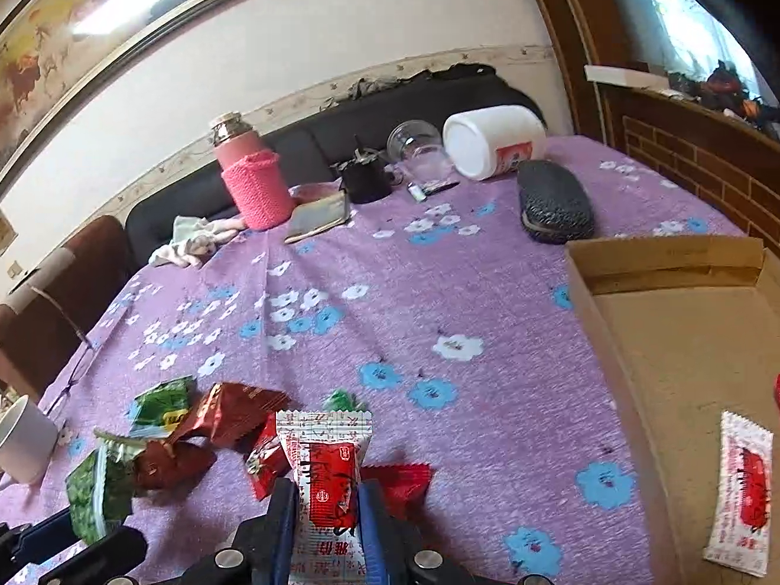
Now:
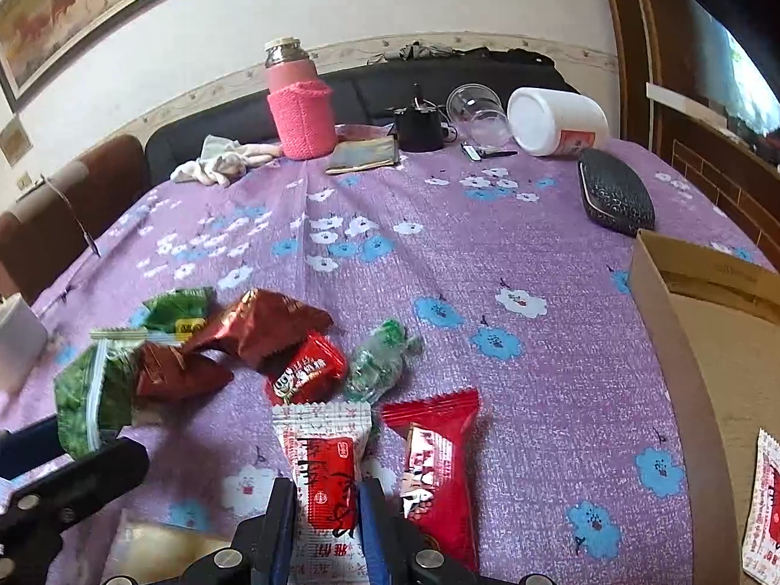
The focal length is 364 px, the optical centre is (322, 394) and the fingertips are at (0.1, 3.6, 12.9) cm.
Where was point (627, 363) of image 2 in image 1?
[567, 382]
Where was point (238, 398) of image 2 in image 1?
[221, 476]
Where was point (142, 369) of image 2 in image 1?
[137, 463]
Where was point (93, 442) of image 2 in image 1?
[101, 531]
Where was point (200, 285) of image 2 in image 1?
[182, 374]
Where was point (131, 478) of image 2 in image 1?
[134, 558]
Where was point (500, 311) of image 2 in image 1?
[437, 360]
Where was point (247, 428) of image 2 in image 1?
[230, 501]
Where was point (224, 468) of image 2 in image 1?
[215, 537]
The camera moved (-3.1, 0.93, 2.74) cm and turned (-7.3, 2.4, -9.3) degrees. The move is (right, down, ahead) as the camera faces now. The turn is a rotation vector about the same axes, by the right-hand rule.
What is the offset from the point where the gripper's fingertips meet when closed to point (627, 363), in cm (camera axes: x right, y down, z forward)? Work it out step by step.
Match in image 1: (567, 382)
Lens distortion: too large to triangulate
Depth ≈ 12.9 cm
Right of the camera ≈ 14.8 cm
Down from the camera ≈ -1.5 cm
From the fingertips = (right, down, depth) - fingertips = (14.8, -1.5, 12.9) - (0.1, 3.6, 12.9) = (14.7, -5.1, 0.0) cm
Would the fingertips close on that exact spot? no
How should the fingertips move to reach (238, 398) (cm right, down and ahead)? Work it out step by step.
Match in image 1: (221, 476)
Lens distortion: too large to triangulate
Depth ≈ 18.0 cm
Right of the camera = (x - centre x) · depth / focal length = (238 - 322) · 18.0 / 364 = -4.2 cm
Down from the camera = (y - centre y) · depth / focal length = (398 - 394) · 18.0 / 364 = 0.2 cm
From the fingertips = (right, down, depth) - fingertips = (-4.2, 0.2, 18.0) - (0.1, 3.6, 12.9) = (-4.3, -3.4, 5.1) cm
Would the fingertips close on that exact spot? no
